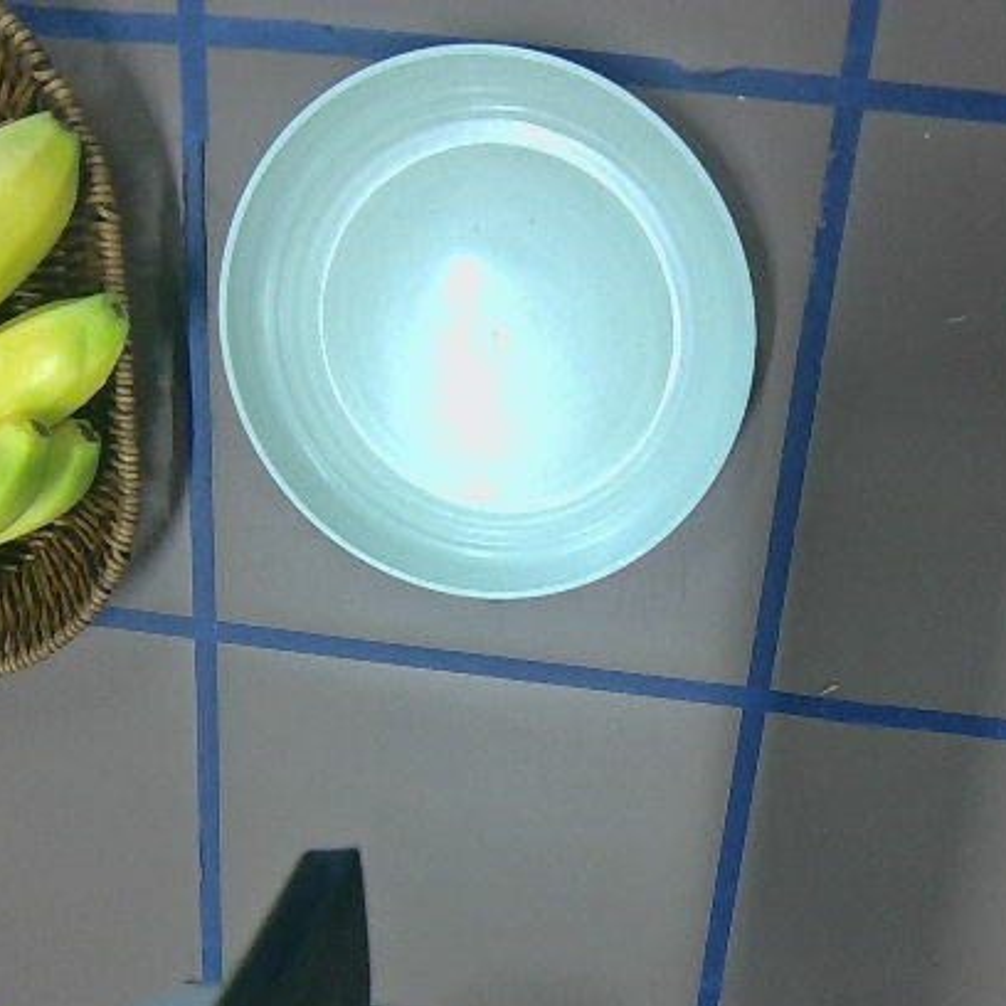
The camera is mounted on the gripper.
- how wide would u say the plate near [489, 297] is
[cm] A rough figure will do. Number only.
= 19
